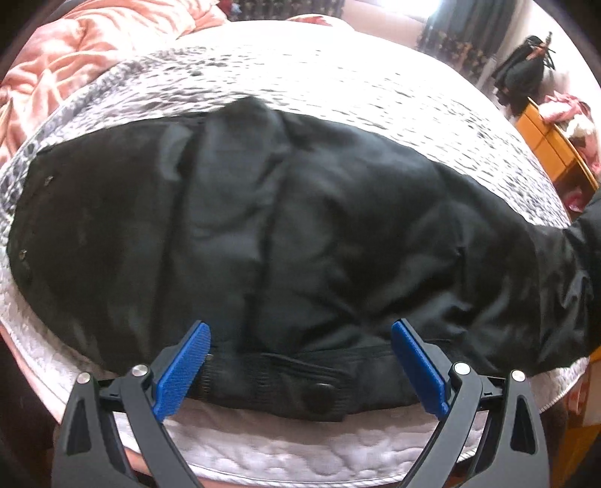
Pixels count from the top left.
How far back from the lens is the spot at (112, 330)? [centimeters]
From the lens, the spot at (112, 330) is about 12.7 cm away.
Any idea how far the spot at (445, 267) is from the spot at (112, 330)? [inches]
Measured point to point, the spot at (445, 267) and the spot at (112, 330) are 10.9 in apart.
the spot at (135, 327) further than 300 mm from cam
No
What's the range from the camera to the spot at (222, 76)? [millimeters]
The spot at (222, 76) sits 306 mm from the camera.
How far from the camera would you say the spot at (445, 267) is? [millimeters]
The spot at (445, 267) sits 173 mm from the camera.
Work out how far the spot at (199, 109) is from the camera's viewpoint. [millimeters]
From the lens, the spot at (199, 109) is about 251 mm away.
